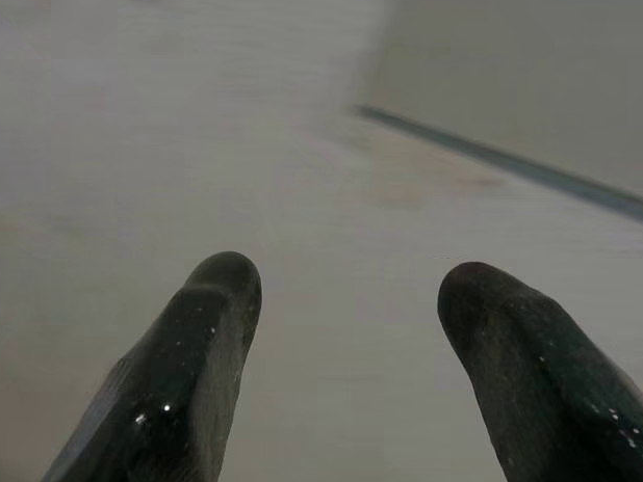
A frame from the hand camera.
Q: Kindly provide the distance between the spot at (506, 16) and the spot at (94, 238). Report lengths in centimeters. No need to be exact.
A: About 35 cm, straight-line.
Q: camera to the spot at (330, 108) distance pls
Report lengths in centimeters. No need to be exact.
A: 28 cm from the camera.
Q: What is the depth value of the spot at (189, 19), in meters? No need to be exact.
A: About 0.28 m from the camera.
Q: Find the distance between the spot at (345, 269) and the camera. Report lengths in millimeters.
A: The camera is 321 mm from the spot at (345, 269).
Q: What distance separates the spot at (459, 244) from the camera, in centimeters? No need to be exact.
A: The camera is 29 cm from the spot at (459, 244).
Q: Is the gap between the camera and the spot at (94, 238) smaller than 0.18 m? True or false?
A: false
